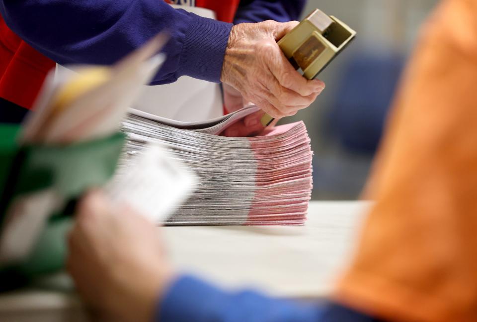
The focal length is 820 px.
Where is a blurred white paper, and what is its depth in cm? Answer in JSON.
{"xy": [153, 183], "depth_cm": 75.5}
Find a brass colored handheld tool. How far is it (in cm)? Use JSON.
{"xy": [314, 46], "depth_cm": 95.1}
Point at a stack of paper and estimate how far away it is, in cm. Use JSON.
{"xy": [233, 168], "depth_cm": 99.5}
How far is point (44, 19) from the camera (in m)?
1.030
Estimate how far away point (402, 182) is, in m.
0.622
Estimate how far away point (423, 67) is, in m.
0.635
